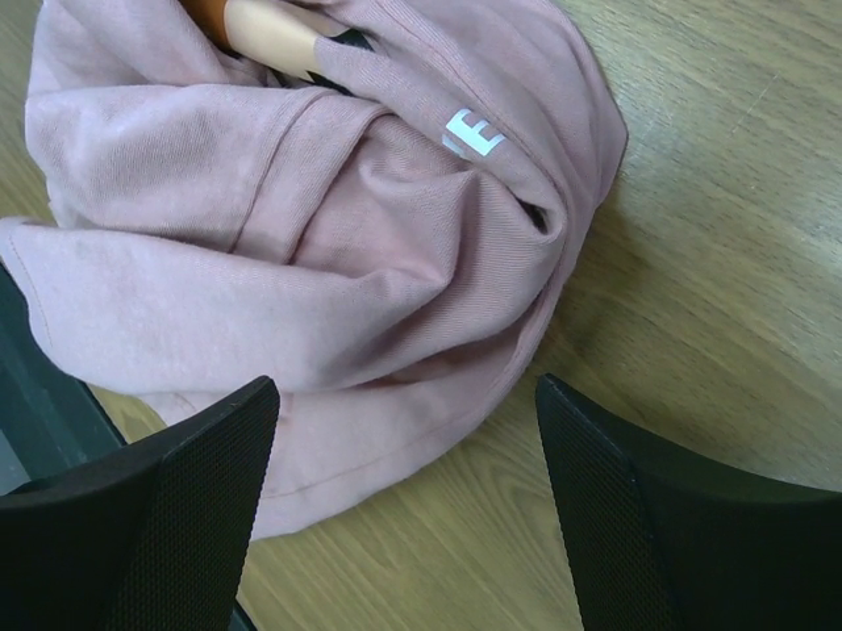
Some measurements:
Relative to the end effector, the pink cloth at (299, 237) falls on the left.
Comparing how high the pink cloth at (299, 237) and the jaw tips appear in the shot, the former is higher.
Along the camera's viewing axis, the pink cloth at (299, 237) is 16.5 cm out.
